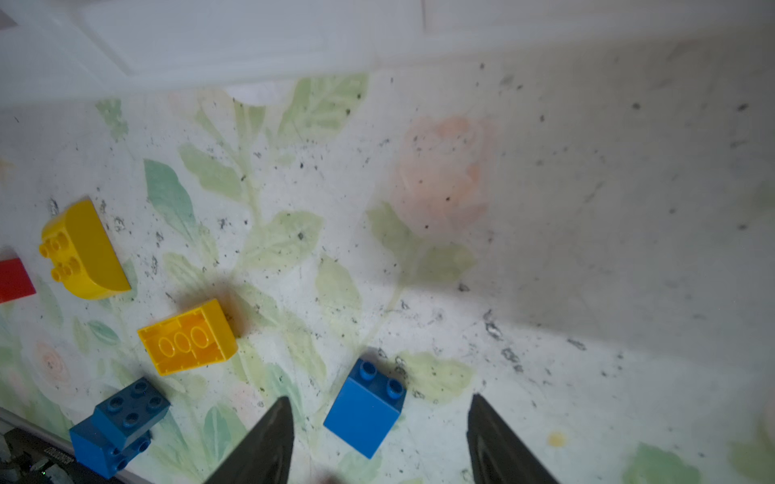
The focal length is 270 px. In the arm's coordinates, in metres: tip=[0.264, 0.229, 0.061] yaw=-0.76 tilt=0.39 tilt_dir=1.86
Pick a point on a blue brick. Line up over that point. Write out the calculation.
Blue brick: pixel (364, 412)
Where the gripper would land: (409, 333)
Error right in the image ~ -0.019 m
Error up in the image ~ -0.038 m
Image right, in the arm's axes = (cos(yaw), sin(yaw)) = (cos(-0.76), sin(-0.76)) = (0.725, -0.689)
Image up, in the arm's axes = (-sin(yaw), cos(yaw)) = (0.689, 0.725)
Move = error right * image right + error up * image up = -0.019 * (0.725, -0.689) + (-0.038) * (0.689, 0.725) = (-0.040, -0.014) m
New position = tip + move = (0.264, 0.229) + (-0.040, -0.014) = (0.224, 0.215) m
Length of the move = sqrt((-0.040)**2 + (-0.014)**2) = 0.042 m
Lined up before moving (within 0.02 m)? 0.042 >= 0.02, so no
